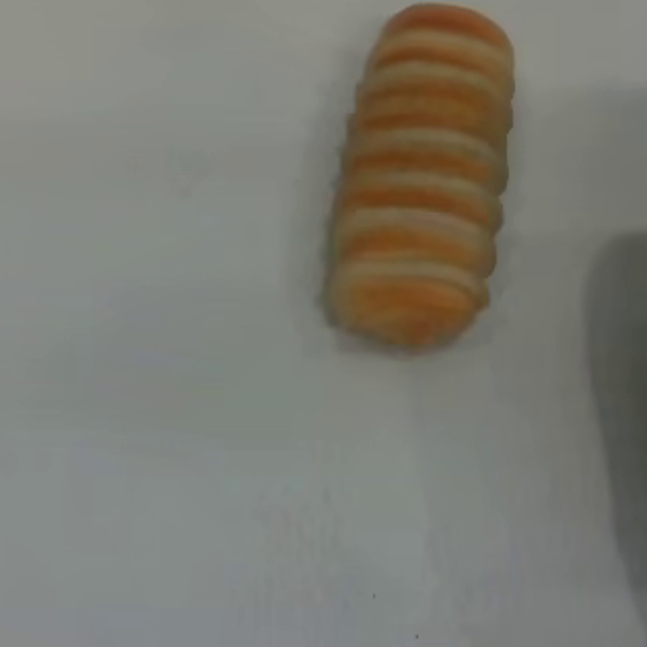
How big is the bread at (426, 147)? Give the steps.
Physical size ≈ 13.5 cm
Edges: (397, 346), (448, 6)
Size in the image = √((448 − 397)² + (346 − 6)²) = 344 px
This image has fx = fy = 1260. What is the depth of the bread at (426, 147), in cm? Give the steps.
Distance = focal length × physical size / size in the image = 1260 × 13.5 / 344 = 49.4 cm
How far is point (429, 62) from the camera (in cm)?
49.2
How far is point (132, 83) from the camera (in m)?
0.532
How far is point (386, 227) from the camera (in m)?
0.471
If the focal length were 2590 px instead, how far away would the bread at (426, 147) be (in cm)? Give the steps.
Distance = focal length × physical size / size in the image = 2590 × 13.5 / 344 = 101.6 cm
